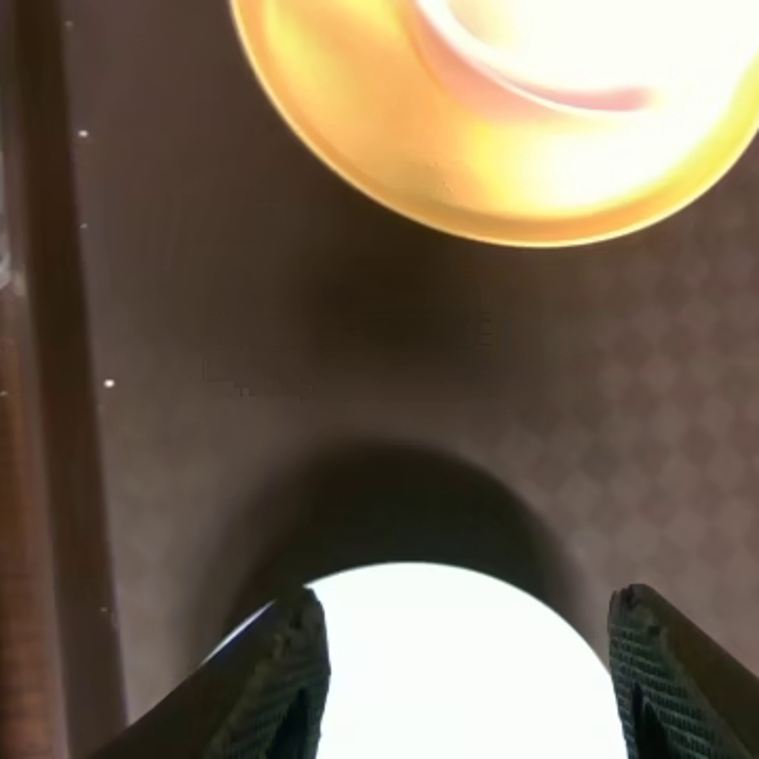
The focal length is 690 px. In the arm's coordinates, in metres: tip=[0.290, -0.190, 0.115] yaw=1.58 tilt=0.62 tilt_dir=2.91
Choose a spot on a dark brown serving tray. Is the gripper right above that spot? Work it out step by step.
Dark brown serving tray: pixel (338, 388)
Spot straight below the gripper: (403, 559)
Offset right in the image ≈ -0.018 m
Offset up in the image ≈ 0.047 m
Image right, in the arm's axes = (cos(yaw), sin(yaw)) = (cos(1.58), sin(1.58)) = (-0.009, 1.000)
Image up, in the arm's axes = (-sin(yaw), cos(yaw)) = (-1.000, -0.009)
Move = offset right * image right + offset up * image up = -0.018 * (-0.009, 1.000) + 0.047 * (-1.000, -0.009) = (-0.047, -0.018) m
Goal = tip + move = (0.290, -0.190) + (-0.047, -0.018) = (0.243, -0.208) m
Distance to move = sqrt((-0.047)^2 + (-0.018)^2) = 0.050 m
Lined up (within 0.02 m)? 0.050 >= 0.02, so no
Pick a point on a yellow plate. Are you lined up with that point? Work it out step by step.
Yellow plate: pixel (534, 182)
Spot straight below the gripper: (403, 559)
Offset right in the image ≈ 0.043 m
Offset up in the image ≈ 0.117 m
Image right, in the arm's axes = (cos(yaw), sin(yaw)) = (cos(1.58), sin(1.58)) = (-0.009, 1.000)
Image up, in the arm's axes = (-sin(yaw), cos(yaw)) = (-1.000, -0.009)
Move = offset right * image right + offset up * image up = 0.043 * (-0.009, 1.000) + 0.117 * (-1.000, -0.009) = (-0.117, 0.042) m
Goal = tip + move = (0.290, -0.190) + (-0.117, 0.042) = (0.173, -0.148) m
Distance to move = sqrt((-0.117)^2 + 0.042^2) = 0.124 m
Lined up (within 0.02 m)? 0.124 >= 0.02, so no
